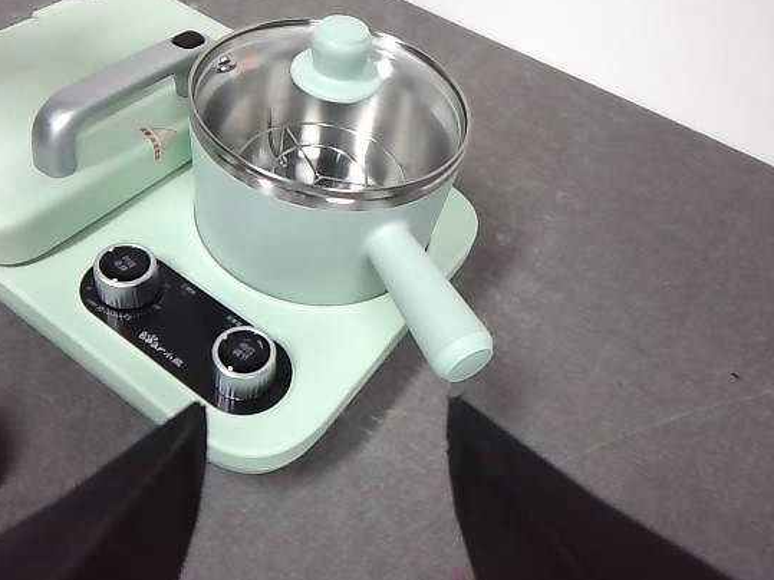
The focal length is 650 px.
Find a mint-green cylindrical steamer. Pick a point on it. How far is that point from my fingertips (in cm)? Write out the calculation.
Where the fingertips would meet: pixel (331, 422), depth ≈ 12.3 cm
Mint-green cylindrical steamer: pixel (329, 128), depth ≈ 35.6 cm
Forward = object depth − fingertip depth = 35.6 − 12.3 = 23.3 cm
Right of the fingertips ≈ 0.1 cm
Down from the fingertips ≈ -10.6 cm
Straight-line distance = √(forward² + right² + down²) = √(23.3² + 0.1² + (-10.6)²) = 25.6 cm
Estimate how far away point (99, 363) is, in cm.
34.0
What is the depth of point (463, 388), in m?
0.418
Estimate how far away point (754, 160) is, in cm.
62.9
